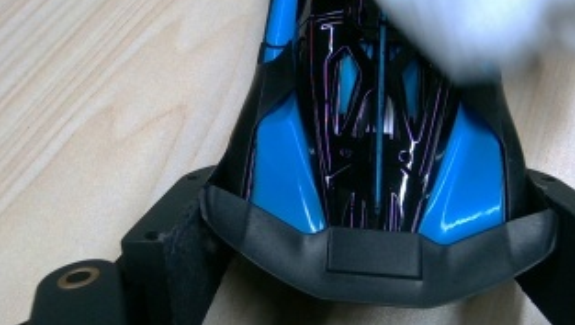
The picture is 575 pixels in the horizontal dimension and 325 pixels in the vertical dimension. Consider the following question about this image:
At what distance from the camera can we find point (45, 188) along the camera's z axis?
12.5 cm

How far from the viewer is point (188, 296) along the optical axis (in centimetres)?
7.3

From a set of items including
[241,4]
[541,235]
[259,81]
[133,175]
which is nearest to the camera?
[541,235]

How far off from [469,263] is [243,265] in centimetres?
6.0

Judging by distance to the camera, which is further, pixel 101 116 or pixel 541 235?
pixel 101 116

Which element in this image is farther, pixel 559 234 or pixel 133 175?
pixel 133 175

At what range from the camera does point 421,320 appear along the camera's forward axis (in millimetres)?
96

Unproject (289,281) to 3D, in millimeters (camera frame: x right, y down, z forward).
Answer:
(0, 20, 66)

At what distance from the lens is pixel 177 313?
0.228ft

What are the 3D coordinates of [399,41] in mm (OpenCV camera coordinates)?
(24, -26, 82)

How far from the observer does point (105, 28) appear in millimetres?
151

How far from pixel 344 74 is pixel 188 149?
0.061 meters

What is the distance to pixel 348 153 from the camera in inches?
3.09

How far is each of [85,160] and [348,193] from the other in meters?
0.090

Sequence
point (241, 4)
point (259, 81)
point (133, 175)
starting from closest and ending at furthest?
point (259, 81) < point (133, 175) < point (241, 4)

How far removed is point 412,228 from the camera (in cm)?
7.0

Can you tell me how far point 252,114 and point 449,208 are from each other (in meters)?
0.043

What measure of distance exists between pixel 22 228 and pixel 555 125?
15.9 cm

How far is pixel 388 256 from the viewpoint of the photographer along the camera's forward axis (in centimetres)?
6.5

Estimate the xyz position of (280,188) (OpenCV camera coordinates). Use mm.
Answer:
(-1, 5, 76)

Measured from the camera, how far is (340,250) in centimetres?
6.6

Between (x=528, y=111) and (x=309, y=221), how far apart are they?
0.088 m

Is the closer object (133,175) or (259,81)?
(259,81)
